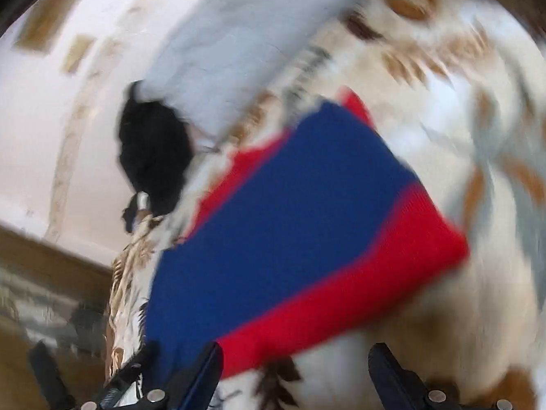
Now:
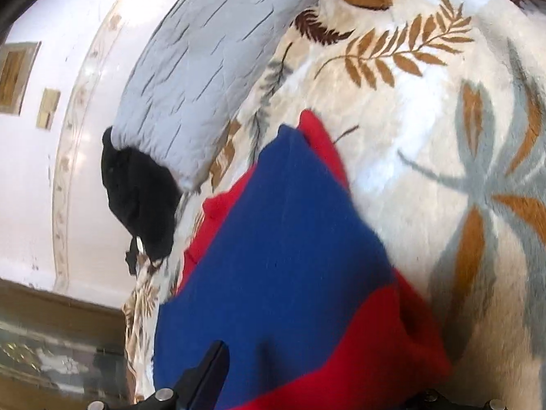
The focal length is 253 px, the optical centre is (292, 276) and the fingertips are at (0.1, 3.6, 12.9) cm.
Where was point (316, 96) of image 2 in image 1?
[356, 79]
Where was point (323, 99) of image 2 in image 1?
[362, 82]
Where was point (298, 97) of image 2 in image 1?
[338, 78]
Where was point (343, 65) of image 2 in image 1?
[381, 58]
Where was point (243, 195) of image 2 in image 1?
[272, 152]
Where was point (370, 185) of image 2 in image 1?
[399, 147]
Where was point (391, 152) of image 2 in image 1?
[417, 126]
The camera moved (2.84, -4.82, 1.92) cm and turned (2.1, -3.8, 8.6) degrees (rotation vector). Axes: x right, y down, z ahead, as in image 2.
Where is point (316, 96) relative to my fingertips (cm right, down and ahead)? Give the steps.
In image 1: (356, 79)
Lens distortion: too large to triangulate
Depth by eye ≈ 20.6 cm
Right of the camera ≈ 2.4 cm
Down from the camera ≈ -18.0 cm
Offset = (right, down, depth) - fingertips = (2.4, -18.0, 20.6) - (0.1, 3.6, 12.9) = (2.3, -21.6, 7.7) cm
Between the fingers? no
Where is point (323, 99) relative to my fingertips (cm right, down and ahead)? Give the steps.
In image 1: (362, 82)
Lens distortion: too large to triangulate
Depth by eye ≈ 19.7 cm
Right of the camera ≈ 3.0 cm
Down from the camera ≈ -16.9 cm
Offset = (right, down, depth) - fingertips = (3.0, -16.9, 19.7) - (0.1, 3.6, 12.9) = (2.9, -20.5, 6.8) cm
Between the fingers? no
